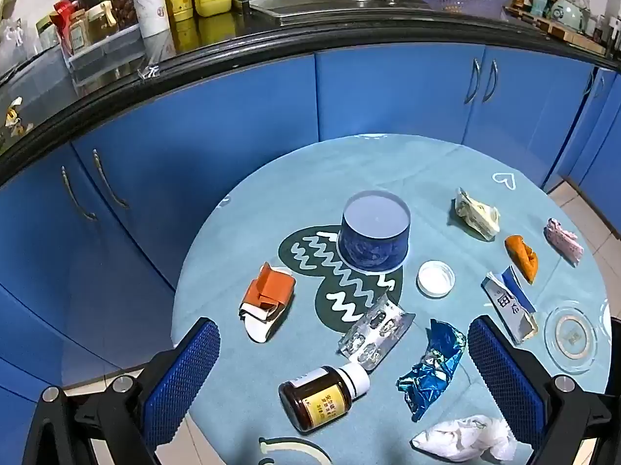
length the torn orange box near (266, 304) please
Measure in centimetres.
7.0
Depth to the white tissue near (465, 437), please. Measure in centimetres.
19.1
